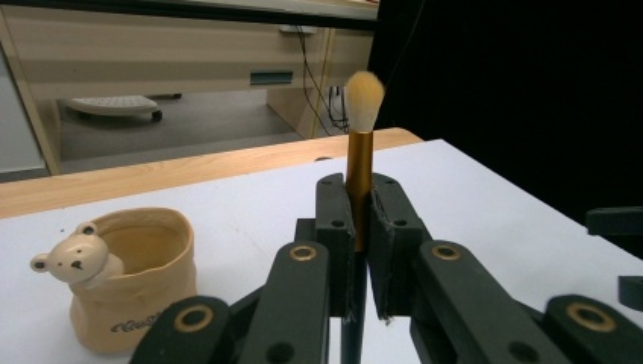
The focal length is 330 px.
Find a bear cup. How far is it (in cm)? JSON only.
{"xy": [125, 276], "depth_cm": 19.6}
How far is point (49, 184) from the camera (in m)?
0.390
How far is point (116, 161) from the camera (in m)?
1.409
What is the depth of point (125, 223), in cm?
24.2
